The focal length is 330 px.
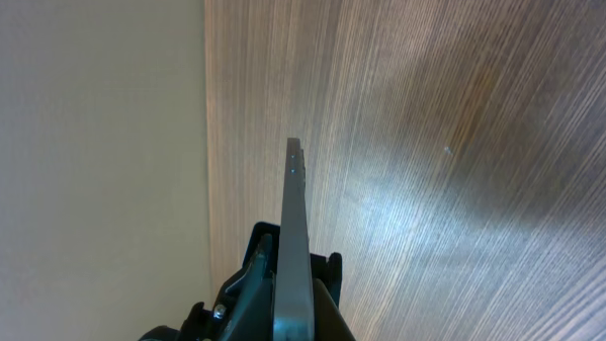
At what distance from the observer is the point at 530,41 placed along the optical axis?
23.8cm

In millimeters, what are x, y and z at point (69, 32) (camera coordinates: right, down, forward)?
(-269, -158, 368)

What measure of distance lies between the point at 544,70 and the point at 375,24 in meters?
0.143

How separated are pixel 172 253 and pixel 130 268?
0.274 feet

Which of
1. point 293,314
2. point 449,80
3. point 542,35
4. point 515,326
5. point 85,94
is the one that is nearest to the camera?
point 293,314

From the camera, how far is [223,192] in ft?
1.984

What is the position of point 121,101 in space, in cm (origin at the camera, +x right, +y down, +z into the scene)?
(-25.1, -9.5, 44.6)

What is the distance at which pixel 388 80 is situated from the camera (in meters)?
0.320

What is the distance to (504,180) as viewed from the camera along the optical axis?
0.915 feet

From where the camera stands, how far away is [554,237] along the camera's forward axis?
0.876ft

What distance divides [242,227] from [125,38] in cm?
35.1

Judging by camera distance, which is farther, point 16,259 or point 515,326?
point 16,259

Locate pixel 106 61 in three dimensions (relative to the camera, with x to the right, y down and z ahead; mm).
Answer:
(-251, -140, 410)

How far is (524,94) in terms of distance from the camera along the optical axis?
9.87 inches

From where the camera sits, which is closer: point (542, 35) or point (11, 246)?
point (542, 35)

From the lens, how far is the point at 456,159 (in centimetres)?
30.0

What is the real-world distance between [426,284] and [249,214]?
1.025ft

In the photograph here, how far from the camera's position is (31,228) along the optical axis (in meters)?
0.423

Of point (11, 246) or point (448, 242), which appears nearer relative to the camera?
point (448, 242)

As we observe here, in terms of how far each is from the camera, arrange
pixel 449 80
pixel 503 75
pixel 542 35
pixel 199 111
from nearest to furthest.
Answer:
pixel 542 35
pixel 503 75
pixel 449 80
pixel 199 111

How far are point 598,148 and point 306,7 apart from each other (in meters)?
0.286

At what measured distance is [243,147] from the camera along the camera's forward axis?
1.696 ft

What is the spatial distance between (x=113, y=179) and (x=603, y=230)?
1.838 ft
